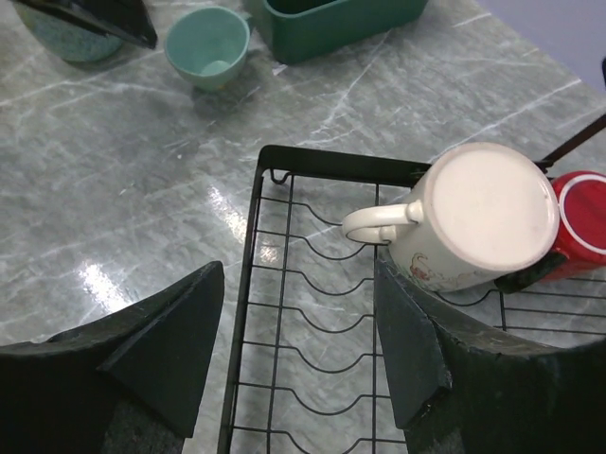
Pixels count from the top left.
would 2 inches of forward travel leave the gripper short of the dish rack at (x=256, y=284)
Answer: yes
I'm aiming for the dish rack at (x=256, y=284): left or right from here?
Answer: left
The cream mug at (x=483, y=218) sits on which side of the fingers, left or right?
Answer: right
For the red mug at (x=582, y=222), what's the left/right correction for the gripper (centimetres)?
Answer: right 22.2 centimetres
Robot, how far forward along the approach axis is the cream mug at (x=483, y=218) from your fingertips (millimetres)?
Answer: about 93 millimetres
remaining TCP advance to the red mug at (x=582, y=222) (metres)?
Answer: about 0.110 metres
